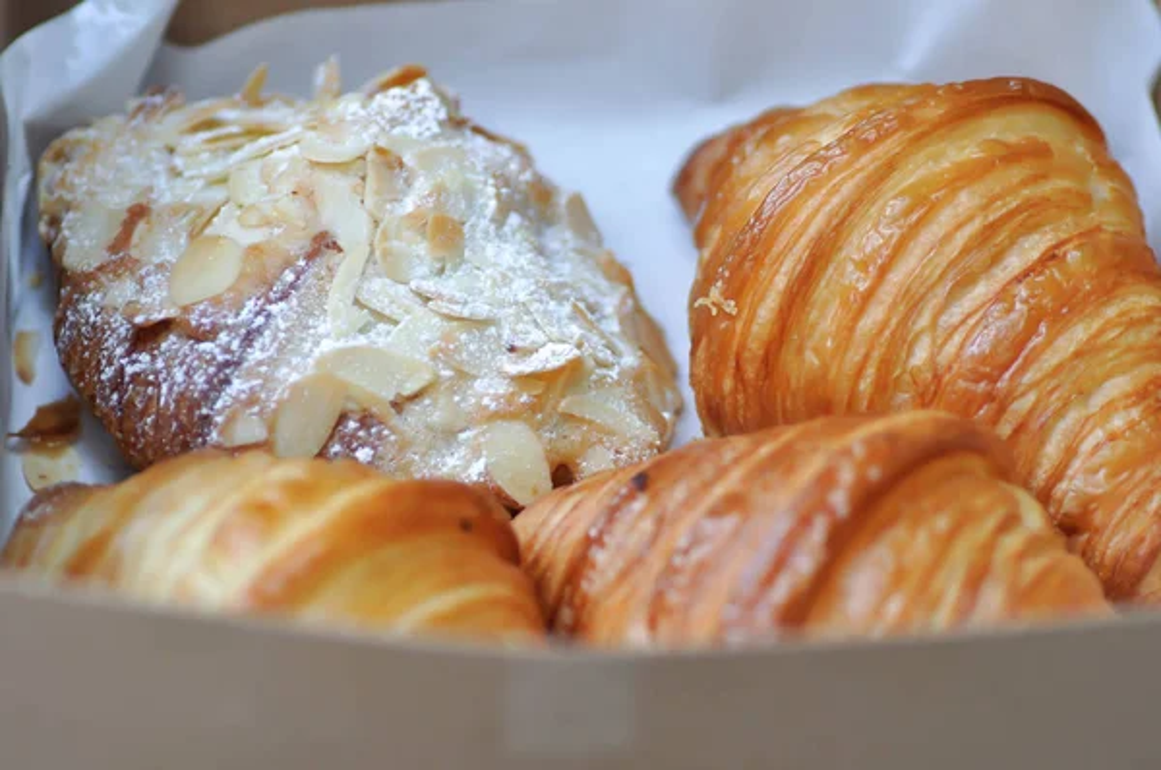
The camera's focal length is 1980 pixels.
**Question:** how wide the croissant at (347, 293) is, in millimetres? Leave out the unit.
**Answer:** 78

